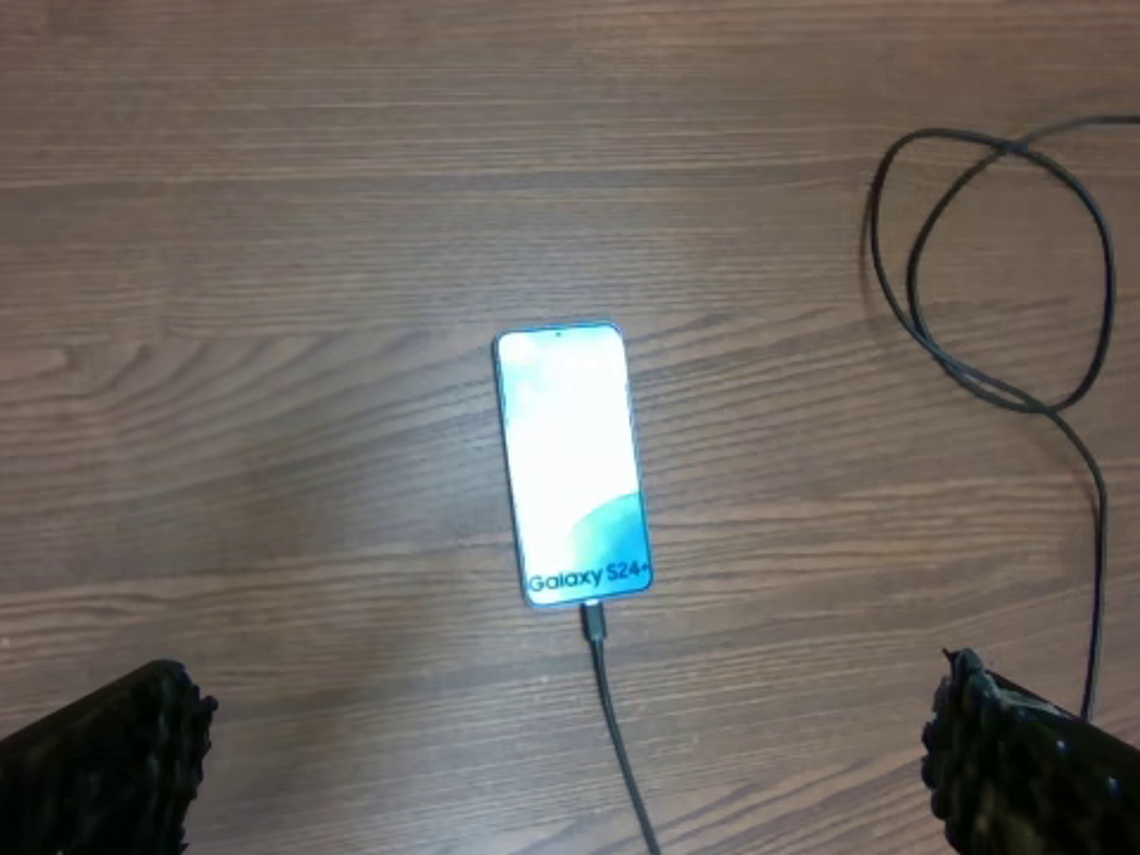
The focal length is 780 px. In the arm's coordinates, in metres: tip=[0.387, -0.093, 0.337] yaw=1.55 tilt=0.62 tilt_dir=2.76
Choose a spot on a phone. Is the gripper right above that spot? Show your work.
Phone: at (564, 378)
Going straight down, the gripper lands at: (419, 564)
Offset right in the image ≈ 0.078 m
Offset up in the image ≈ 0.106 m
Image right, in the arm's axes = (cos(yaw), sin(yaw)) = (cos(1.55), sin(1.55)) = (0.021, 1.000)
Image up, in the arm's axes = (-sin(yaw), cos(yaw)) = (-1.000, 0.021)
Move = offset right * image right + offset up * image up = 0.078 * (0.021, 1.000) + 0.106 * (-1.000, 0.021) = (-0.104, 0.080) m
Goal = tip + move = (0.387, -0.093) + (-0.104, 0.080) = (0.283, -0.013) m
Length of the move = sqrt((-0.104)^2 + 0.080^2) = 0.131 m
Lined up (within 0.02 m)? 0.131 >= 0.02, so no
